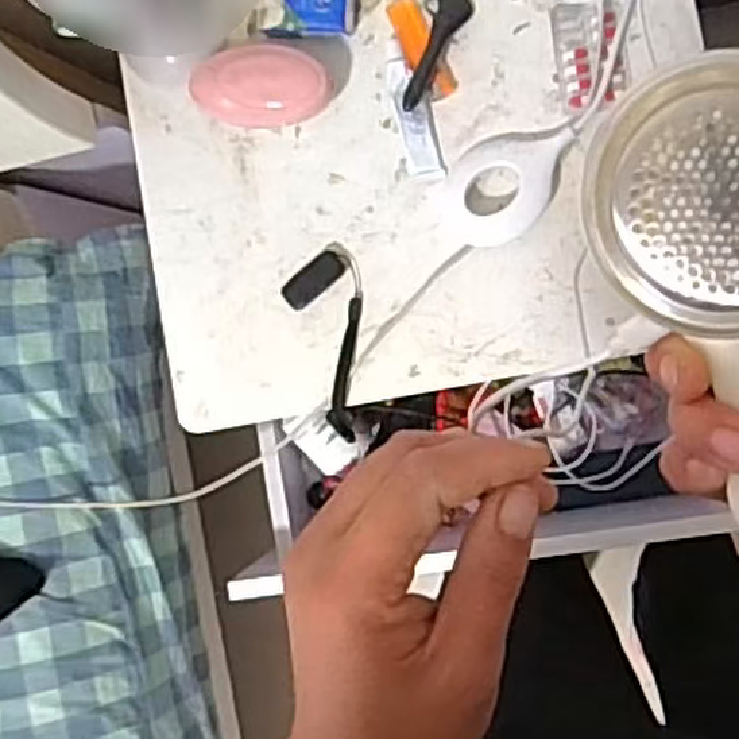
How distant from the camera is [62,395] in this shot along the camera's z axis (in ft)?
2.810

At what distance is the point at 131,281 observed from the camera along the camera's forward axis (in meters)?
0.895

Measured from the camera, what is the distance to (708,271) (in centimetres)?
21.8

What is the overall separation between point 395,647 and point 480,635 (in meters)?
0.024

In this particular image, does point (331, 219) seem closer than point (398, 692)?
No

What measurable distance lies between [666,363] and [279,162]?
57.3 centimetres

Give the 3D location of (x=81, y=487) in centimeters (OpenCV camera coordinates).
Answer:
(-23.9, 9.6, 86.9)

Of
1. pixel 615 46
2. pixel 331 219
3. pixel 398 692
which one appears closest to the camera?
pixel 398 692

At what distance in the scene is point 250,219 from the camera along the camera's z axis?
80.7cm

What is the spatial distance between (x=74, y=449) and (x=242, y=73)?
1.131 ft

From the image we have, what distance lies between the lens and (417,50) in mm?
749

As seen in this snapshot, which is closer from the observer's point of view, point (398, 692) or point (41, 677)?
point (398, 692)

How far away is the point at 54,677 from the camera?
0.862 m

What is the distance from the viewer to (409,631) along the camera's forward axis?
274mm

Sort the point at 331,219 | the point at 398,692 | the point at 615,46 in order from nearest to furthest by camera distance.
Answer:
the point at 398,692
the point at 615,46
the point at 331,219

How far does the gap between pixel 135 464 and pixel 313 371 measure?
20.7 cm

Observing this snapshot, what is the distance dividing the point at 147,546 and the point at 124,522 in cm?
3.3

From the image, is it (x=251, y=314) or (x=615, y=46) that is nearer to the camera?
(x=615, y=46)

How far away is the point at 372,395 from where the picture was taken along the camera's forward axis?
2.578ft

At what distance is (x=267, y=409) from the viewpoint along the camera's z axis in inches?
31.78

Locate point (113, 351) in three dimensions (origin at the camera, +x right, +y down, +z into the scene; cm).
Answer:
(-21.8, -1.9, 88.3)

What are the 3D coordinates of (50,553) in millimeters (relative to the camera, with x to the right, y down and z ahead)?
(-260, 149, 861)

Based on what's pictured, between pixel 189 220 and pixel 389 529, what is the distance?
593 millimetres
